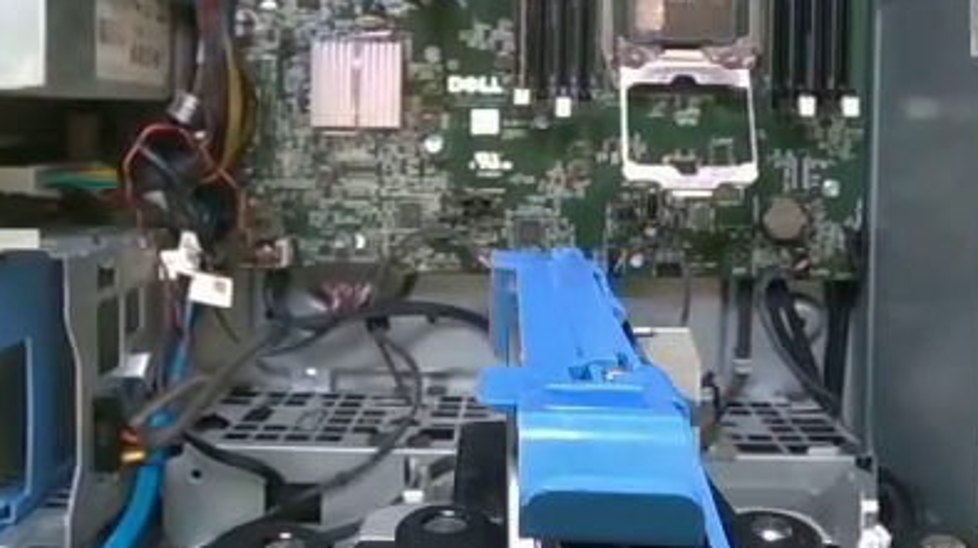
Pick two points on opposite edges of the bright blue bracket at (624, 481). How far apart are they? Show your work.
True span ≈ 2.0 cm
Edge pixels: (516, 500), (702, 469)
Apparent span = √((702 − 516)² + (500 − 469)²) = 189 px
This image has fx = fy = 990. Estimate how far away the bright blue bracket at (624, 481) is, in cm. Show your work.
Distance = focal length × true span ÷ apparent span = 990 × 2.0 ÷ 189 = 10.5 cm
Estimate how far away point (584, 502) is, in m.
0.10
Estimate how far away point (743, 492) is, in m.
0.40
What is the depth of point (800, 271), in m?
0.48
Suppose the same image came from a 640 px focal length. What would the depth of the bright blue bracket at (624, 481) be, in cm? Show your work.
Distance = focal length × true span ÷ apparent span = 640 × 2.0 ÷ 189 = 6.8 cm
